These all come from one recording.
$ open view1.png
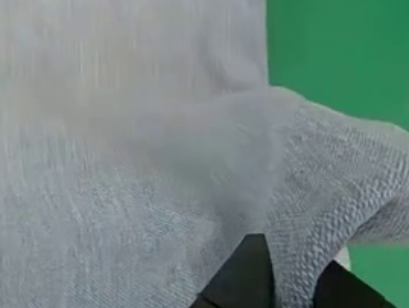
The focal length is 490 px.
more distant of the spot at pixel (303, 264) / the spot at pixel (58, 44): The spot at pixel (58, 44)
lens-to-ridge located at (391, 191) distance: 105 mm
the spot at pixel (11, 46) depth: 241 mm
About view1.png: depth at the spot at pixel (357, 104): 313 mm
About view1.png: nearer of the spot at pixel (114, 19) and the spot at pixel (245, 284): The spot at pixel (245, 284)
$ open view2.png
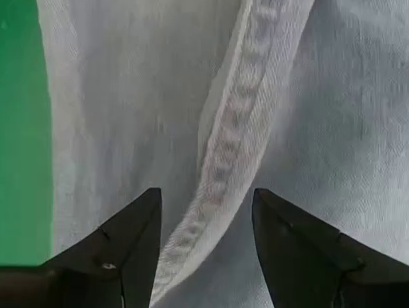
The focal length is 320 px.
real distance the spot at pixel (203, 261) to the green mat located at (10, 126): 117 mm
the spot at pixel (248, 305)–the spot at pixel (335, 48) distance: 122 mm
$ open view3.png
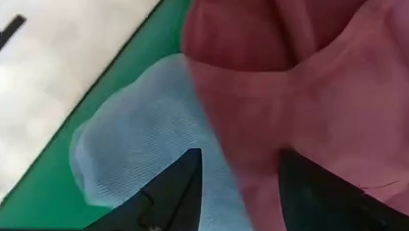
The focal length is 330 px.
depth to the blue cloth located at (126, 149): 130 mm
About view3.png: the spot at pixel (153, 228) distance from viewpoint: 58 mm
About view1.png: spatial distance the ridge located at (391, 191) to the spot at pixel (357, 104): 219 mm
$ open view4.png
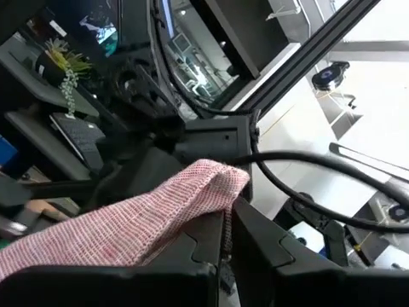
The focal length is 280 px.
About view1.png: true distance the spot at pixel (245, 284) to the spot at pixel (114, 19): 205 mm
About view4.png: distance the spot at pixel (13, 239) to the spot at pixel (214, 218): 152 mm
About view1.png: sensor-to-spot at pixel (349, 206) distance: 101 mm
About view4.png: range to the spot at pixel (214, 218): 79 mm
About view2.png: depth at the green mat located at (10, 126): 154 mm
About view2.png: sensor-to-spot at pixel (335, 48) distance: 145 mm
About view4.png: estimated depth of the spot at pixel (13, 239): 165 mm
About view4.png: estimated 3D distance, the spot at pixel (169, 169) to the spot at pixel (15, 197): 92 mm
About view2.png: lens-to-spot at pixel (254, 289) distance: 155 mm
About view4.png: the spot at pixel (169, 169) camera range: 165 mm
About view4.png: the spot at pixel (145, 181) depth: 159 mm
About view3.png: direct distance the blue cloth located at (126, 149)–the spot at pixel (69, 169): 62 mm
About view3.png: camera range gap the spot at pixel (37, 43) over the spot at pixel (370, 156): 34 mm
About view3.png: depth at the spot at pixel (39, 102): 169 mm
